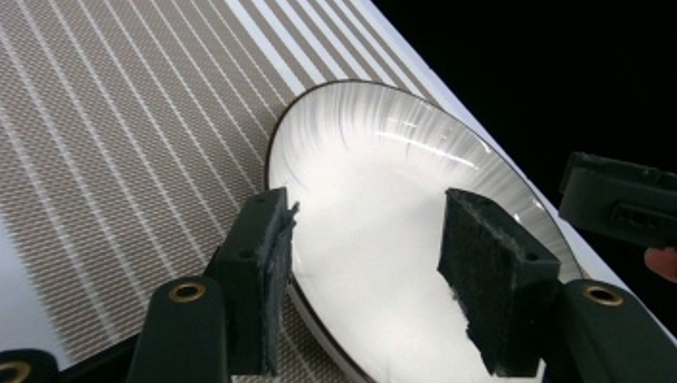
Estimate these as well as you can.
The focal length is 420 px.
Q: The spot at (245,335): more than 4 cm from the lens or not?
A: Yep
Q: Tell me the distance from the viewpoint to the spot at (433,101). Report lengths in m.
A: 0.33 m
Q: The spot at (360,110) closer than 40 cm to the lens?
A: Yep
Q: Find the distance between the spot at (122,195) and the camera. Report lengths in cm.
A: 15 cm
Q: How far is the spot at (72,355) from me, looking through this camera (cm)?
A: 12 cm
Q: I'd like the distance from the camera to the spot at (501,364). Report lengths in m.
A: 0.07 m
